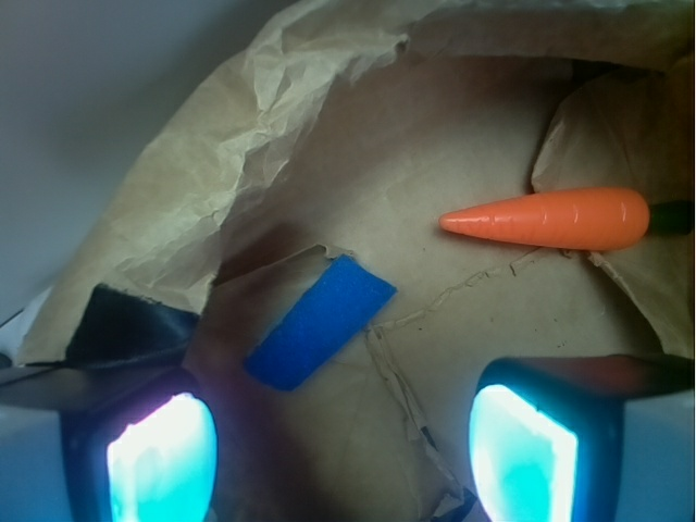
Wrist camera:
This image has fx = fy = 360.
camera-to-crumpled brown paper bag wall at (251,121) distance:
7.6 centimetres
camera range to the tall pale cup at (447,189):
Not found
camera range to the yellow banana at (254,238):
Not in view
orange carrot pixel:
(549,218)
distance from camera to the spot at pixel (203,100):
8.0 centimetres
